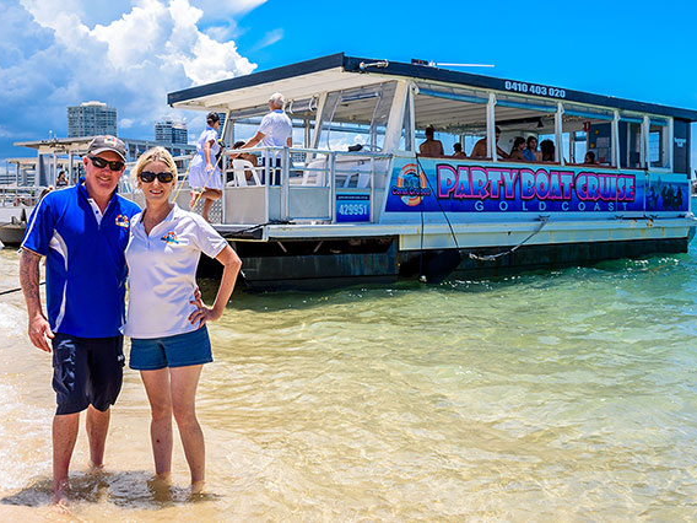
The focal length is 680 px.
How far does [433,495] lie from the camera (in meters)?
3.68

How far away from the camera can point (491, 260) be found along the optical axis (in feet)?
38.1

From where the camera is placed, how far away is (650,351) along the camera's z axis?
6.87 metres

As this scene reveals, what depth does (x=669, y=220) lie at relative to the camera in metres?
15.2

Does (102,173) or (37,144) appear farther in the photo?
(37,144)

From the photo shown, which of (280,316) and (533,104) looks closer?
(280,316)

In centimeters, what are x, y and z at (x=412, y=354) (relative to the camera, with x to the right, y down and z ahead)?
(63, 90, 661)

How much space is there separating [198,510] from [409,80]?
799 centimetres

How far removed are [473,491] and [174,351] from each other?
1.79m

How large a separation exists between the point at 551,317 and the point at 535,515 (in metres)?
5.35

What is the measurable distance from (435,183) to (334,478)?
734 centimetres

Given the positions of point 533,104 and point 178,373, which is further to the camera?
point 533,104

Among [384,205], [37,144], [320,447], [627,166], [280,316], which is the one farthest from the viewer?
[37,144]

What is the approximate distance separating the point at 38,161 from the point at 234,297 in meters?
17.3

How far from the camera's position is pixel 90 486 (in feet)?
11.6

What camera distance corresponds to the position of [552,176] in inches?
493

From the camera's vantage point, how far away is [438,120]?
13.8 meters

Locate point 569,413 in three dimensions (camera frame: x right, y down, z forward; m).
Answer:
(1.63, 1.11, 5.00)

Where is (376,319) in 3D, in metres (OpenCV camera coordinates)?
(0.33, 0.70, 8.14)

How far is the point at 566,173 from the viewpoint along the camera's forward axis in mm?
12795

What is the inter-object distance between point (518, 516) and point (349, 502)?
2.86 feet

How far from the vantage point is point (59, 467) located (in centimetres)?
334

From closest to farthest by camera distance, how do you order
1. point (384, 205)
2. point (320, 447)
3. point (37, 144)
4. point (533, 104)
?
point (320, 447) < point (384, 205) < point (533, 104) < point (37, 144)
